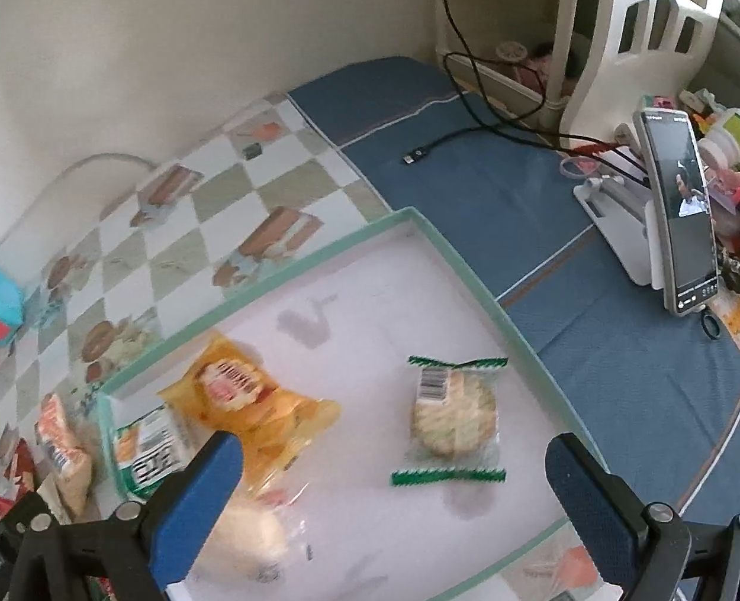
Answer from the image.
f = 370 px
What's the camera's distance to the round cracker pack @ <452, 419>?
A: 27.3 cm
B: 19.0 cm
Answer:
B: 19.0 cm
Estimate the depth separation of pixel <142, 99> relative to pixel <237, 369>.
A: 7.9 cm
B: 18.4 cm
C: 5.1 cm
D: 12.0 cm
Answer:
D: 12.0 cm
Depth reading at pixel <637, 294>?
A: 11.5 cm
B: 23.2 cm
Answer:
B: 23.2 cm
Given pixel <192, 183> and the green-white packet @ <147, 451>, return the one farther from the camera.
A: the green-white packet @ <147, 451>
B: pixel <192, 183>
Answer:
B: pixel <192, 183>
